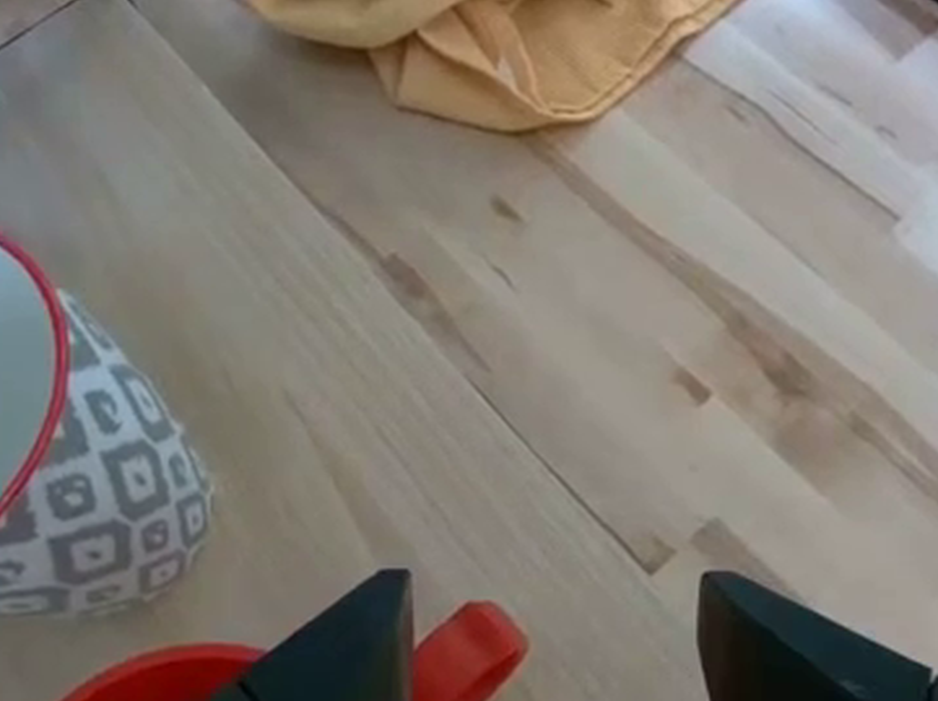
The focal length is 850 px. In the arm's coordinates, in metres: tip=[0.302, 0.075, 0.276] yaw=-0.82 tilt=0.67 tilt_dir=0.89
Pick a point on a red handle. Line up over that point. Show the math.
Red handle: at (461, 645)
Spot straight below the gripper: (590, 675)
Gap right in the image: about -0.025 m
Gap up in the image: about 0.001 m
Image right, in the arm's axes = (cos(yaw), sin(yaw)) = (cos(-0.82), sin(-0.82)) = (0.682, -0.731)
Image up, in the arm's axes = (-sin(yaw), cos(yaw)) = (0.731, 0.682)
Move = gap right * image right + gap up * image up = -0.025 * (0.682, -0.731) + 0.001 * (0.731, 0.682) = (-0.016, 0.019) m
Target = tip + move = (0.302, 0.075) + (-0.016, 0.019) = (0.286, 0.094) m
Length of the move = sqrt((-0.016)^2 + 0.019^2) = 0.025 m
Lined up already (within 0.02 m)? 0.025 >= 0.02, so no
